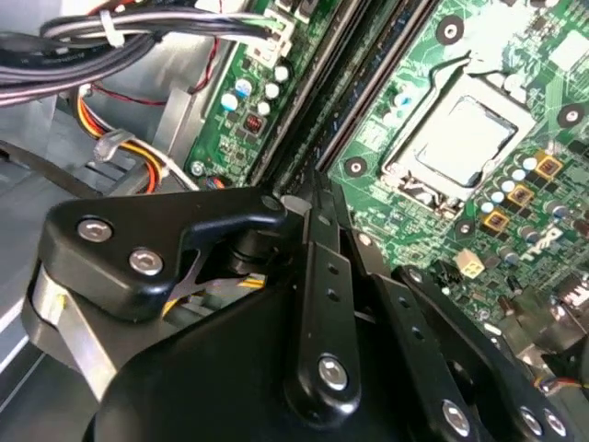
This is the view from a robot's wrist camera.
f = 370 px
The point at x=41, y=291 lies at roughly 7.6 cm from the camera.
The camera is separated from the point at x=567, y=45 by 16.1 cm.
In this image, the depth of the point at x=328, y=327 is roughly 7.4 cm.
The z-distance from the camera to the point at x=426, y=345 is 8.3 cm.
